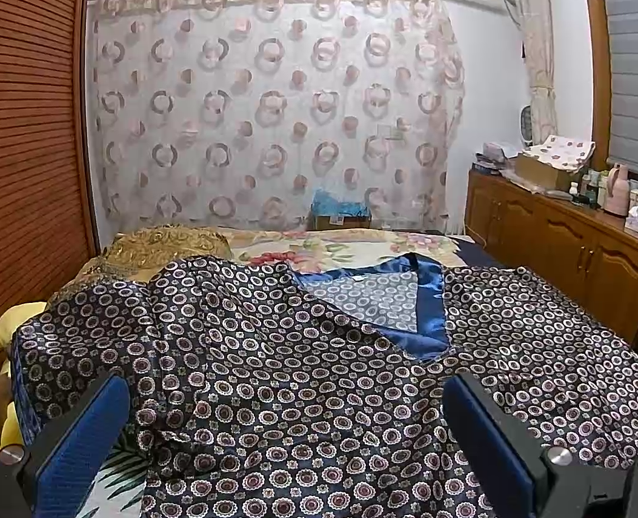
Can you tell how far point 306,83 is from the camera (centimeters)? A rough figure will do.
Close to 195 centimeters.

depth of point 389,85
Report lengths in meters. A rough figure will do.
I'd say 1.98 meters.

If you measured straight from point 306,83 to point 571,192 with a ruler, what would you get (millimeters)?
Looks like 1516 millimeters.

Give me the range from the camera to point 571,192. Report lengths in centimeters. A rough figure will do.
154 centimeters, roughly.

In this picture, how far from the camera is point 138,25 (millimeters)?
Maybe 1678 millimeters.

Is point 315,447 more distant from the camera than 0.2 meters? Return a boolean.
true

